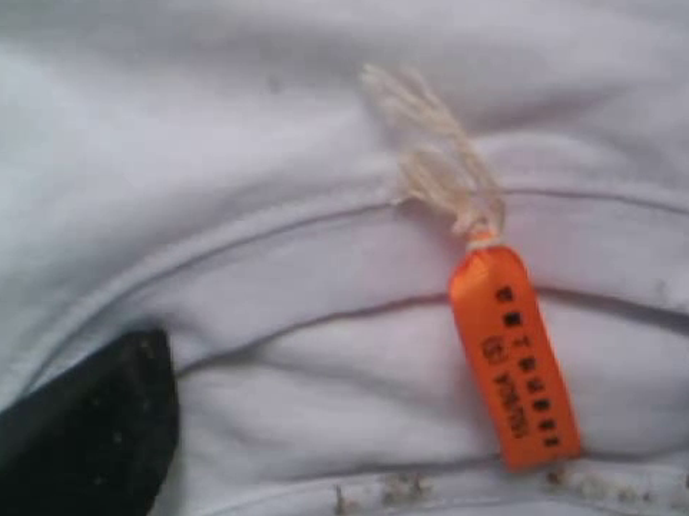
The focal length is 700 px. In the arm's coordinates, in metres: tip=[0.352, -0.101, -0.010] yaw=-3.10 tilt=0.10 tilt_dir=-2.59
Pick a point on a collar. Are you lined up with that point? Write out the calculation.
Collar: at (341, 264)
Going straight down, the gripper lands at: (446, 358)
Offset right in the image ≈ -0.018 m
Offset up in the image ≈ 0.018 m
Image right, in the arm's axes = (cos(yaw), sin(yaw)) = (cos(-3.10), sin(-3.10)) = (-0.999, -0.042)
Image up, in the arm's axes = (-sin(yaw), cos(yaw)) = (0.042, -0.999)
Move = offset right × image right + offset up × image up = -0.018 × (-0.999, -0.042) + 0.018 × (0.042, -0.999) = (0.019, -0.017) m
Target = tip + move = (0.352, -0.101) + (0.019, -0.017) = (0.371, -0.118) m
Distance to move = √(0.019² + (-0.017)²) = 0.025 m
Lined up (within 0.02 m)? 0.025 ≥ 0.02, so no
